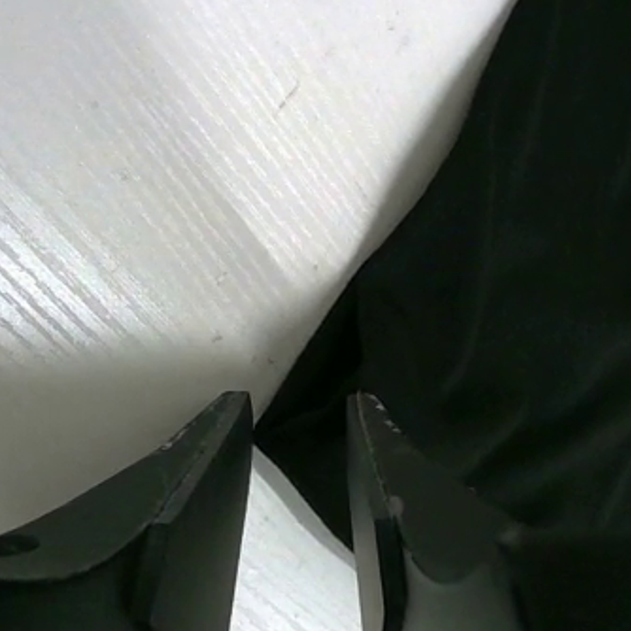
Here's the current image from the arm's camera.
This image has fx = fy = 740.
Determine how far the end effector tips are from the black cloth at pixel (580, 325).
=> Distance is 126mm.
